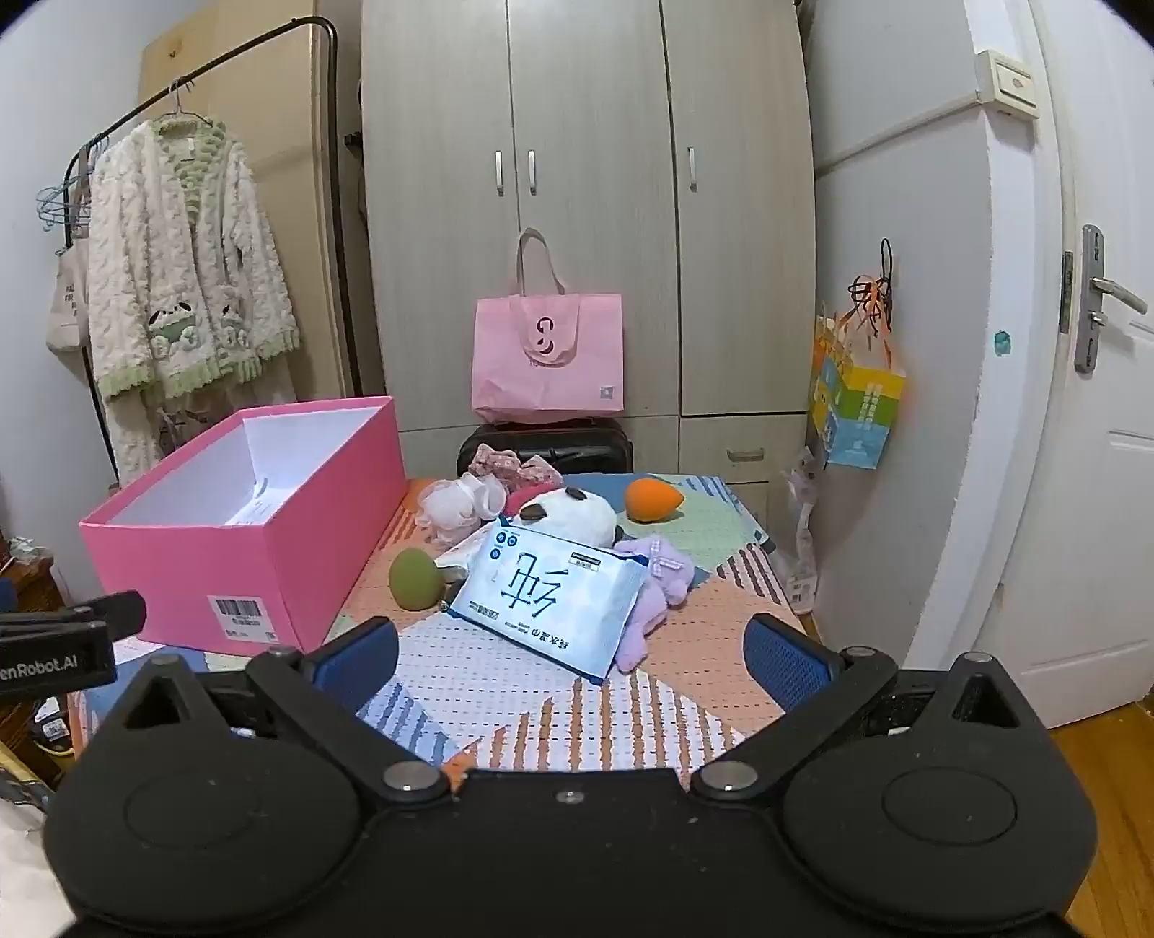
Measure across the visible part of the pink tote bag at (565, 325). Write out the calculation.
Real size ≈ 31.5 cm
Edges: (474, 325), (622, 325)
Size in the image = 622 − 474 = 148 px
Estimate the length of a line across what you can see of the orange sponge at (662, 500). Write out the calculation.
Real size ≈ 5.5 cm
Edges: (624, 500), (683, 500)
Size in the image = 683 − 624 = 59 px
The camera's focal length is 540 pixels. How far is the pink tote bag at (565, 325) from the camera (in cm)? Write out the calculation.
Distance from the camera = focal length × real size / size in the image = 540 × 31.5 / 148 = 114.9 cm
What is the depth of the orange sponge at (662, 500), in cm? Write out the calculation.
Distance from the camera = focal length × real size / size in the image = 540 × 5.5 / 59 = 50.3 cm
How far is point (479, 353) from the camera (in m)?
1.11
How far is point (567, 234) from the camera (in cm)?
109.5
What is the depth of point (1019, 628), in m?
0.69
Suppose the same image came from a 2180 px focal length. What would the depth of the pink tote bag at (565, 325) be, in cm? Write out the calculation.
Distance from the camera = focal length × real size / size in the image = 2180 × 31.5 / 148 = 464.0 cm
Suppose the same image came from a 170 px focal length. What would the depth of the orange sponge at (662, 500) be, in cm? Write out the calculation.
Distance from the camera = focal length × real size / size in the image = 170 × 5.5 / 59 = 15.8 cm
